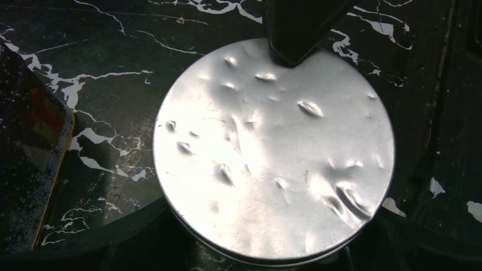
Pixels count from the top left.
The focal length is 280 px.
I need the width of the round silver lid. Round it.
8 cm
